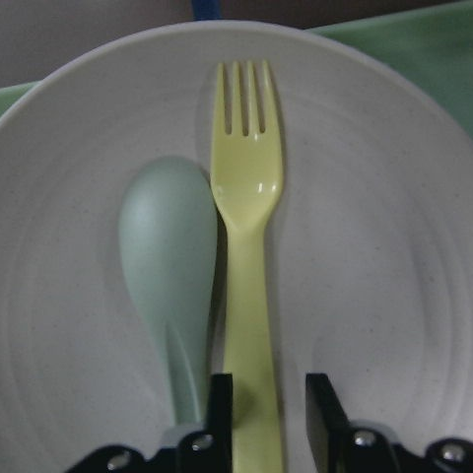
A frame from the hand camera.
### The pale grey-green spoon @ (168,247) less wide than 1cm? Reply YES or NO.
NO.

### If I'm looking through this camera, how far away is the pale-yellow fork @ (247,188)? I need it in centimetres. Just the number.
16.4

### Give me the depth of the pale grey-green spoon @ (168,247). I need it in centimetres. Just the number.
15.8

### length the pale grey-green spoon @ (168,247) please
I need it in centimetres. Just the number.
8.0

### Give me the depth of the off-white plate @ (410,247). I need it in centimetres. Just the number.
15.9

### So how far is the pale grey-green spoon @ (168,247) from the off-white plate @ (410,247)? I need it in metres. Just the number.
0.084

